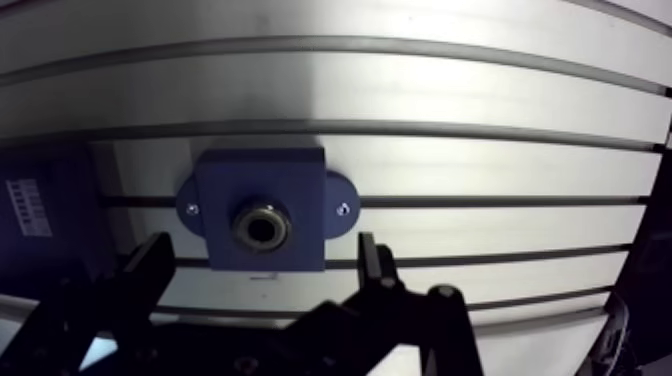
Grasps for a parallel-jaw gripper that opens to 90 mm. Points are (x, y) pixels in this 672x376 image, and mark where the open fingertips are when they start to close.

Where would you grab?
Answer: [[196, 206], [335, 206]]

